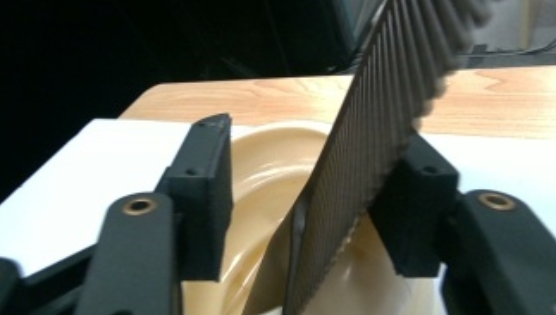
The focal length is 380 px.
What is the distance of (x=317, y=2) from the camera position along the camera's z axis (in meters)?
1.34

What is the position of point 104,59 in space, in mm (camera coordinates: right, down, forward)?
(-550, -311, 1164)

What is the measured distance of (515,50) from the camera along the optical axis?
4.343ft

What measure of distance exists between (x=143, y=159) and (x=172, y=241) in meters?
0.33

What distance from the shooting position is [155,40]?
1314 millimetres

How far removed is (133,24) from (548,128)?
1259 millimetres

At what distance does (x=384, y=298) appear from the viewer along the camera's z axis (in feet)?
0.35

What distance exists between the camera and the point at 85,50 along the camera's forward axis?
1.11 meters

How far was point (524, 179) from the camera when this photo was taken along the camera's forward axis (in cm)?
20.5

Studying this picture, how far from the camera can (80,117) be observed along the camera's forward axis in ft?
3.71

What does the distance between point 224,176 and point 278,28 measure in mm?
1245

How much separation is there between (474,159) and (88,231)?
1.003 feet

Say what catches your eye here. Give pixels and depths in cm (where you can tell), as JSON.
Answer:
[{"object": "black comb", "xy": [374, 131]}, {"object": "cream holder", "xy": [253, 219], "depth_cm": 17.2}]

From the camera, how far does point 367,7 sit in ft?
5.67

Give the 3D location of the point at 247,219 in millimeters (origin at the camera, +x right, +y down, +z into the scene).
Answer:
(-14, 28, 172)

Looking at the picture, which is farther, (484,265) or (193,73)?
(193,73)

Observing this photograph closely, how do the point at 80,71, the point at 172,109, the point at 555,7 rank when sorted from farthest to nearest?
1. the point at 555,7
2. the point at 80,71
3. the point at 172,109

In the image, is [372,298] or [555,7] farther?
[555,7]
